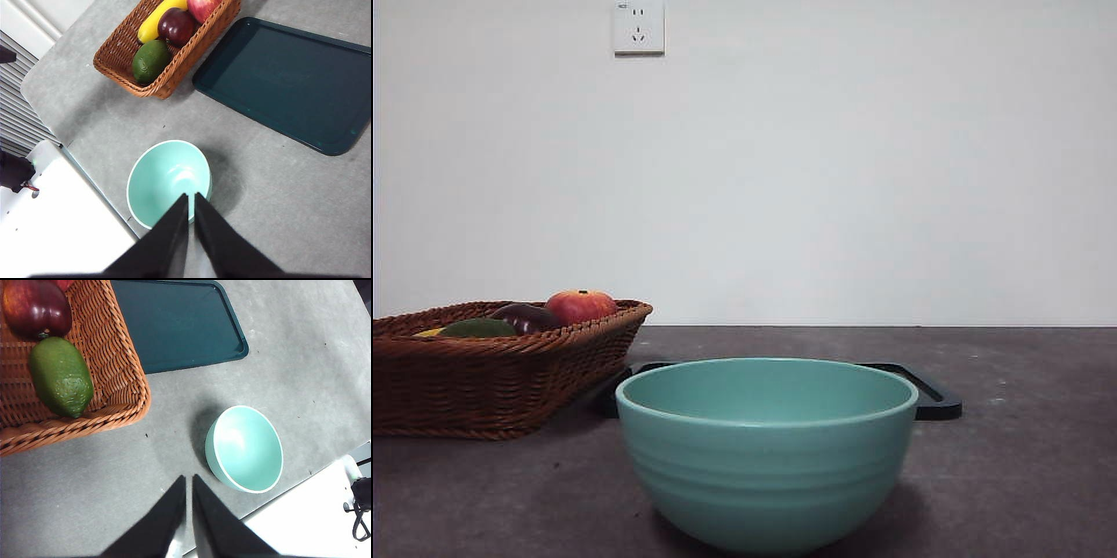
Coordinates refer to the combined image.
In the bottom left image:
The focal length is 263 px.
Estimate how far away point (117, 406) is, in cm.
30.2
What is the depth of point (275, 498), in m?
0.43
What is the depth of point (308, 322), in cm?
66.1
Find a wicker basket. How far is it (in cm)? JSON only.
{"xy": [118, 367], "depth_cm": 30.8}
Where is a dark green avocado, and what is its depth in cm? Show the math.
Position in the image: (61, 376)
Edge pixels: (35, 387), (88, 369)
Size in the image = sqrt((88 - 35)**2 + (387 - 369)**2) = 56 px
Actual size ~ 5.4 cm
Distance from the camera = focal length * actual size / size in the image = 263 * 5.4 / 56 = 25.4 cm
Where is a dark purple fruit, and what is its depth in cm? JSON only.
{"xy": [35, 308], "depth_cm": 26.0}
